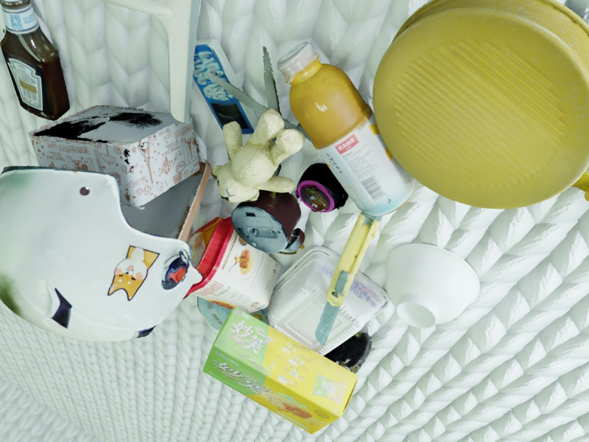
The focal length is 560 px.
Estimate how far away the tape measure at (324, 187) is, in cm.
66.1
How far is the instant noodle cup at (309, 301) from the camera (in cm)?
80.8
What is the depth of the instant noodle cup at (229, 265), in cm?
83.1
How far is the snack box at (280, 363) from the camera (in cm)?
85.4
